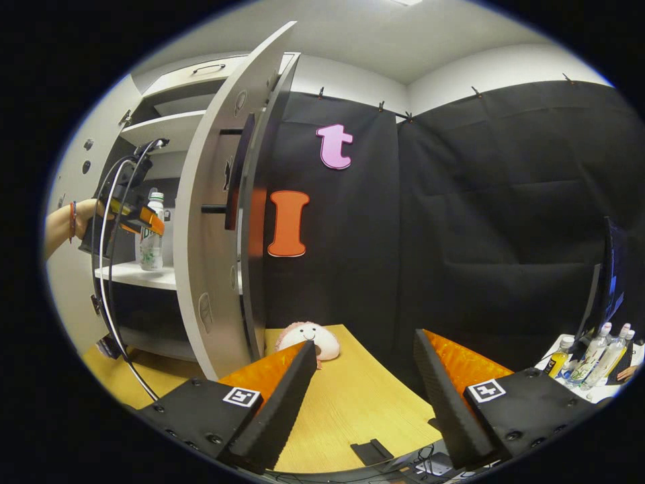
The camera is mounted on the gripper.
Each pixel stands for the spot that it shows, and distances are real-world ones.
how far between pixel (428,379) and pixel (322,372)
Round it. 64 cm
how far between pixel (407,107) and pixel (395,355)
Round it. 199 cm
how far between pixel (491,122) and pixel (517,240)
Round it. 61 cm
Of pixel (407,107) and pixel (491,122), which is a longer way from the camera? pixel (407,107)
How far does pixel (428,379) lie from the point of view of this shot? Round it. 9 cm
Estimate depth: pixel (517,240). Round it. 56 cm
What distance separates pixel (517,273) from the camera? Round it. 55 cm
